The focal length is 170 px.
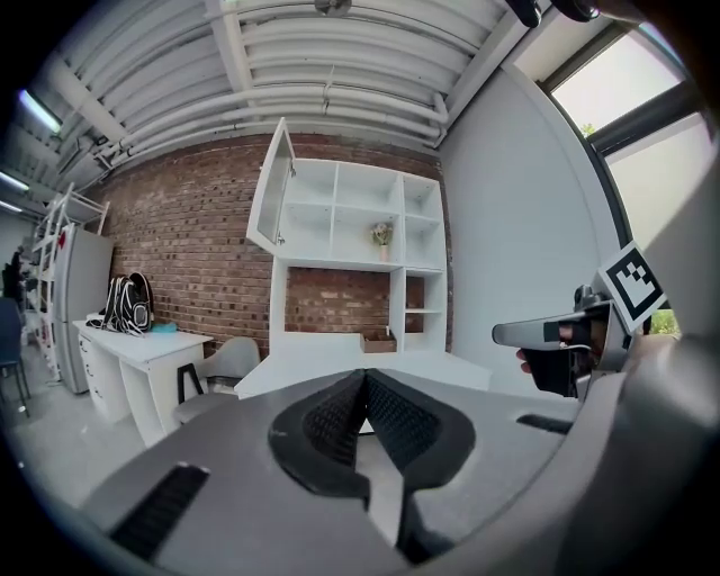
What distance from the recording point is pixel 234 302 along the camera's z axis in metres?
1.048

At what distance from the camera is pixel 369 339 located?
102.6 centimetres

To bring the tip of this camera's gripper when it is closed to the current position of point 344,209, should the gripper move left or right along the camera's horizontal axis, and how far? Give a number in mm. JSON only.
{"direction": "left", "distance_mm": 109}

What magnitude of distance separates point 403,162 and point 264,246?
146.7 centimetres

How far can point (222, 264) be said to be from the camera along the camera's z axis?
1047 mm

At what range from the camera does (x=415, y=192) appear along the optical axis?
1.168m

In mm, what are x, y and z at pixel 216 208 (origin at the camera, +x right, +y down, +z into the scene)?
(-1180, -627, 1059)

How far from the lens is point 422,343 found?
3.647 feet

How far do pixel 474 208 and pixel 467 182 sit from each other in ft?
0.828

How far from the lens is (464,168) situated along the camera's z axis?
1140mm

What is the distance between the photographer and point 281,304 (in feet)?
3.194

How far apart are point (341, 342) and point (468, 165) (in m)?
1.688

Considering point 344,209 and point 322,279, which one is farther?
point 322,279

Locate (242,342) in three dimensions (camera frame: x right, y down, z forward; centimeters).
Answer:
(-79.0, 37.5, 95.8)

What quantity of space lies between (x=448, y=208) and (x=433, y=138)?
27.81 inches

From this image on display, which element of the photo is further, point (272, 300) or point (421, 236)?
point (421, 236)

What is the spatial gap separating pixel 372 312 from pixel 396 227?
0.600 meters

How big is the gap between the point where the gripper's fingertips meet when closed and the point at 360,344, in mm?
998

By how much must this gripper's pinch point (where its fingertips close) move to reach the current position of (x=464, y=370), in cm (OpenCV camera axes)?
(46.9, 34.4, 56.8)

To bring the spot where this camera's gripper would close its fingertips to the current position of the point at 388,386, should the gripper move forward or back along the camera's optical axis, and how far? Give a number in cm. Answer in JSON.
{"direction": "back", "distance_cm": 2.4}

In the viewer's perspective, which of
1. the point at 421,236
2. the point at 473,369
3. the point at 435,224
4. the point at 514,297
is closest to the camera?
the point at 473,369

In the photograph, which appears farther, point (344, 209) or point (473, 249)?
point (473, 249)

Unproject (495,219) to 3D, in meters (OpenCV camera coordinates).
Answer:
(0.889, -0.440, 0.921)

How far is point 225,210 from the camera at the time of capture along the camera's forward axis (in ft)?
3.519

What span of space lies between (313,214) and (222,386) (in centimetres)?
139.8

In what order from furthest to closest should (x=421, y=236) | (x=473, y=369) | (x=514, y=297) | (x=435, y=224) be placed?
(x=421, y=236), (x=435, y=224), (x=514, y=297), (x=473, y=369)

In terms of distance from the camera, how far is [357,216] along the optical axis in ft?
3.346
